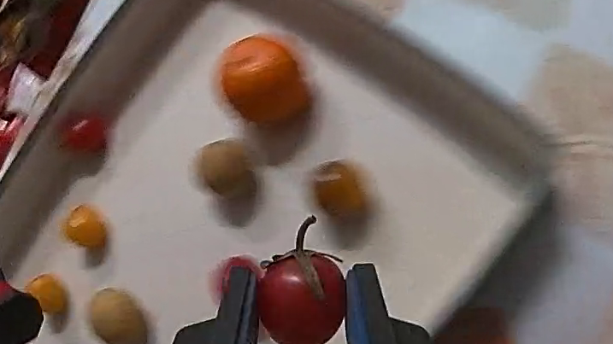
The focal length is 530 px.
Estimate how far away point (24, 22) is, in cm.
56.6
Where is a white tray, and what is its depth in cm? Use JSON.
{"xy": [456, 164], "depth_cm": 19.1}
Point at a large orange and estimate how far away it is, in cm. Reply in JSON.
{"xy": [261, 79], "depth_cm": 20.3}
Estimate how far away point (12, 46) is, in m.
0.581
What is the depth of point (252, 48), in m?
0.207
